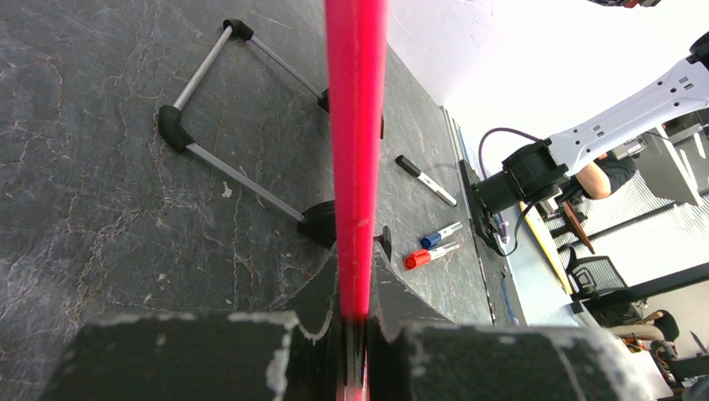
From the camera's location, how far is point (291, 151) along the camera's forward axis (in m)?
0.275

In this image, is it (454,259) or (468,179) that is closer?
(454,259)

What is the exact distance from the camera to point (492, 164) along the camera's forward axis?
93.7cm

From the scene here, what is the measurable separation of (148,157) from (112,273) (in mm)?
63

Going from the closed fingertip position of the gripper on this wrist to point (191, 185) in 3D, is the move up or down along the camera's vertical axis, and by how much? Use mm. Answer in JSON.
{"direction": "up", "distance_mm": 27}

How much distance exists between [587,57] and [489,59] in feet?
0.664

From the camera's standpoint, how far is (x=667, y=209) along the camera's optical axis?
127.01 inches

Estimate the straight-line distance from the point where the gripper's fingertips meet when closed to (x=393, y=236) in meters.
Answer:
0.196

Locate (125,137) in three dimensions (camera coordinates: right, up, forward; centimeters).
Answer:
(-11.3, 3.1, 17.3)

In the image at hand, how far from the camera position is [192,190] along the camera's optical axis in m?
0.189

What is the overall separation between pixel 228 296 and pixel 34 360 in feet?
0.241

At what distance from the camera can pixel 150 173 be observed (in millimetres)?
174

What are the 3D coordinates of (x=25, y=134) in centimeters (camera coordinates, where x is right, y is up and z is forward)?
(-13.1, 2.7, 14.0)

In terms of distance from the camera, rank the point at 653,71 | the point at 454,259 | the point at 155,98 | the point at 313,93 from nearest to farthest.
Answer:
1. the point at 155,98
2. the point at 313,93
3. the point at 454,259
4. the point at 653,71

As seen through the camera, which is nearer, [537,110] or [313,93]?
[313,93]

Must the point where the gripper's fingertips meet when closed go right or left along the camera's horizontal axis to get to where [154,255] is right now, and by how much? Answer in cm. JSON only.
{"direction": "left", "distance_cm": 8.7}

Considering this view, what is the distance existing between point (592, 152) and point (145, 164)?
1.846 ft

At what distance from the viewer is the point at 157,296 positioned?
150 mm

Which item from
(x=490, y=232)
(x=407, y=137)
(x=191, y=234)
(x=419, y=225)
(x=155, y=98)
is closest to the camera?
(x=191, y=234)

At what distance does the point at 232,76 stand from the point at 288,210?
11.0cm

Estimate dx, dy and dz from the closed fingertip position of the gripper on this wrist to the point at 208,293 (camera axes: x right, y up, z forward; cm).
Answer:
(-6.9, -2.4, 1.9)

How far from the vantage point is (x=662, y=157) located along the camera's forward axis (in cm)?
179.6

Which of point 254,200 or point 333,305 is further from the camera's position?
point 254,200

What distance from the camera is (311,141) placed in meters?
0.306

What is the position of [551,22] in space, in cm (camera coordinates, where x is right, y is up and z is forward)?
(38.0, 35.9, 71.4)

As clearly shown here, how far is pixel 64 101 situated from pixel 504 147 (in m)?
0.918

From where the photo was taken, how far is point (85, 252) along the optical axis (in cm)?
13.6
